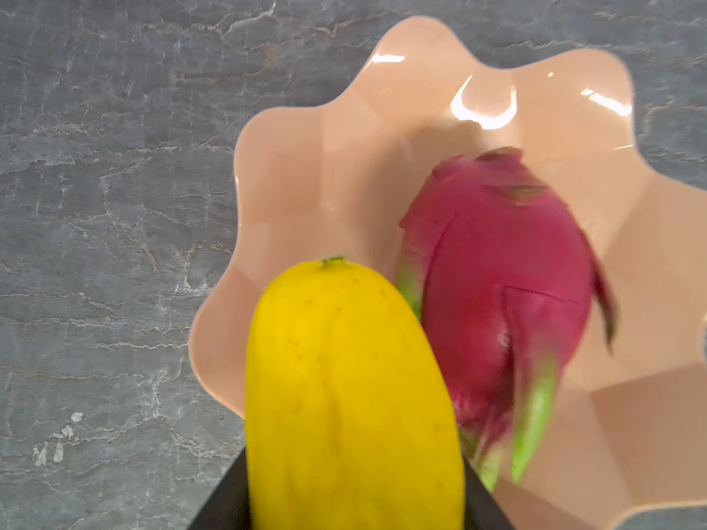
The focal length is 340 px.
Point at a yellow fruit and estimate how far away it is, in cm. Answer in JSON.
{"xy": [354, 464], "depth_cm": 6.3}
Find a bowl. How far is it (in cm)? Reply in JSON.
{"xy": [648, 441], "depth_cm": 16.1}
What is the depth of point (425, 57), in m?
0.176
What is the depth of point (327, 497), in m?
0.062
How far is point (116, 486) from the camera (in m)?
0.202
